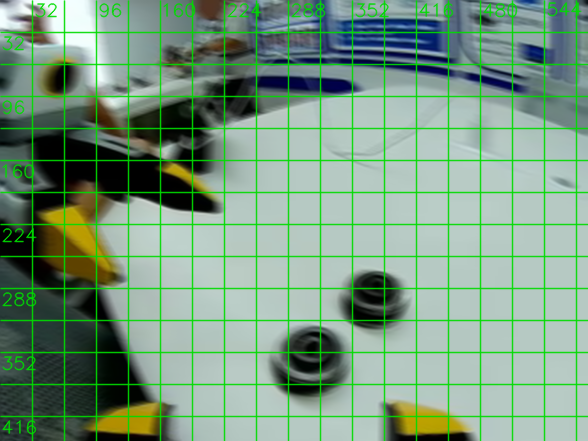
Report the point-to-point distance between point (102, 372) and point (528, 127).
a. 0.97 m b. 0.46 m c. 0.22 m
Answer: a
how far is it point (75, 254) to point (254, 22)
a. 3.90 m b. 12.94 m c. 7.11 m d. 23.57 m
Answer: a
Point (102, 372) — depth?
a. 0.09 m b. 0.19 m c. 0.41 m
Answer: b
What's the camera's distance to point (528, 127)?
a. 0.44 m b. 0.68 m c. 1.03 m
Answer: b
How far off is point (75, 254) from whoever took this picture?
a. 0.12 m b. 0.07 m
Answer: a
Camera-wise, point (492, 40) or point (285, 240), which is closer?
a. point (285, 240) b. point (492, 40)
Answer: a
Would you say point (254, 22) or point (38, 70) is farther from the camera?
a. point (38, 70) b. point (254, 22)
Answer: b
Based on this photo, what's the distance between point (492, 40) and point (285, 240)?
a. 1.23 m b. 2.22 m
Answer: b
